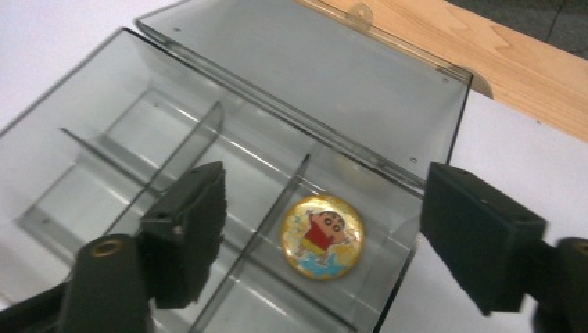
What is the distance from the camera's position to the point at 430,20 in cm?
25.9

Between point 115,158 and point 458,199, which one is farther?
point 115,158

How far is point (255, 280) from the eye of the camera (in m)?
0.156

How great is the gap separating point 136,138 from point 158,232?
0.139 metres

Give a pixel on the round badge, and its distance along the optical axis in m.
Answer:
[322, 236], 0.161 m

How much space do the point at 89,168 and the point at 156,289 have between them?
0.142m

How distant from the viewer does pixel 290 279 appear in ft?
0.511

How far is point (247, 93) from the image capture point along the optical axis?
0.489 feet

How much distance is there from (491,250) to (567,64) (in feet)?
0.896

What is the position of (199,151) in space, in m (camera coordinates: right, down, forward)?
(-0.055, -0.008, 0.175)

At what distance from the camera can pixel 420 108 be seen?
0.661 ft

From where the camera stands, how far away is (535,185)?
0.183 meters

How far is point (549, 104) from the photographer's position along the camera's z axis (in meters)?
0.232

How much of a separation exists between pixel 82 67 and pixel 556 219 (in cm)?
27.8

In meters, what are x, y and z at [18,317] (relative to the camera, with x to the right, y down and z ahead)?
(-0.049, 0.027, 0.054)

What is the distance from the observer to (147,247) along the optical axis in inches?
2.61

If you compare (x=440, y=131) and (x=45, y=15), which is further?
(x=45, y=15)

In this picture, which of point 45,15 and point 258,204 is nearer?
point 258,204
